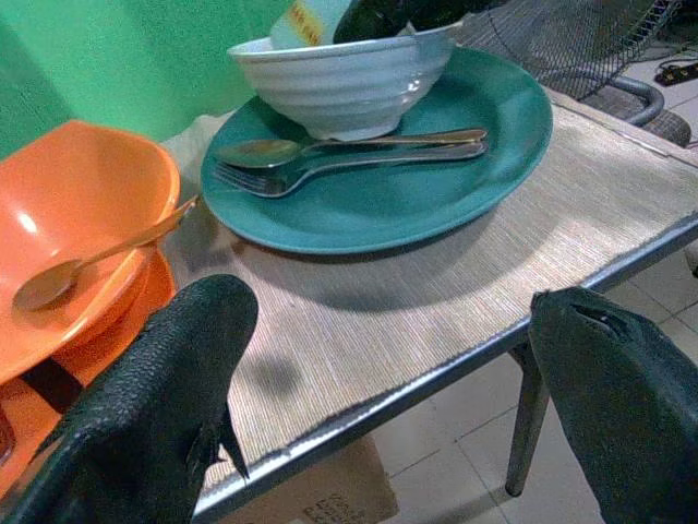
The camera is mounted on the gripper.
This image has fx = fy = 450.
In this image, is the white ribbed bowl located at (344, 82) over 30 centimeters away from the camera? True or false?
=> False
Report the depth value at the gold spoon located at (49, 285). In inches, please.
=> 10.4 inches
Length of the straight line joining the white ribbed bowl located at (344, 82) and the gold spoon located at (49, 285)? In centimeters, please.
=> 20.6 centimeters
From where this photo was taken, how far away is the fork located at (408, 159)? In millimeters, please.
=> 280 millimeters
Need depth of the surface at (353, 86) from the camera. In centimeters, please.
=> 23.6 centimeters
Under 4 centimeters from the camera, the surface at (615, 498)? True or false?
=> False
